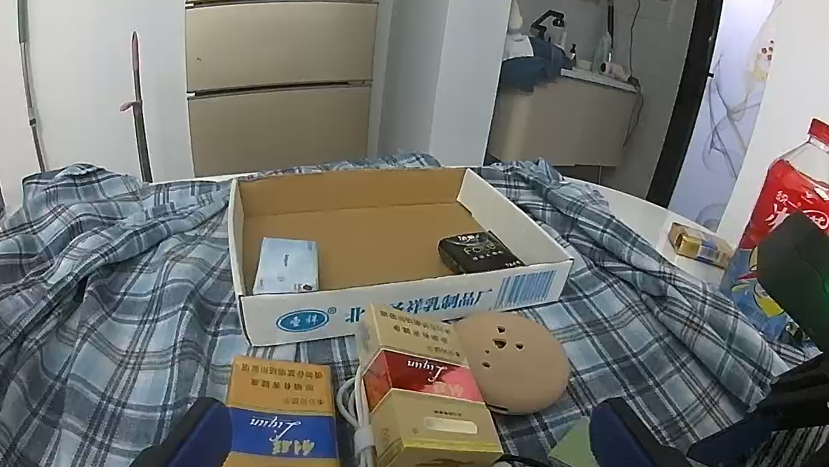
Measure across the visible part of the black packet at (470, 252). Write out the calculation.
True size ~ 5.6 cm
Endpoints: (440, 257), (508, 248)
Apparent size = sqrt((508 - 440)**2 + (257 - 248)**2) = 69 px
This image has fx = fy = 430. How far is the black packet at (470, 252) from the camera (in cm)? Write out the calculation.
Distance from the camera = focal length * true size / apparent size = 430 * 5.6 / 69 = 34.9 cm
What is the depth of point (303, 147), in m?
1.169
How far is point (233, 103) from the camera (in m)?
1.013
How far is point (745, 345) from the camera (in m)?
0.265
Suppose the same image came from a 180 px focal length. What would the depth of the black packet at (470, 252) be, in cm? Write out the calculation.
Distance from the camera = focal length * true size / apparent size = 180 * 5.6 / 69 = 14.6 cm
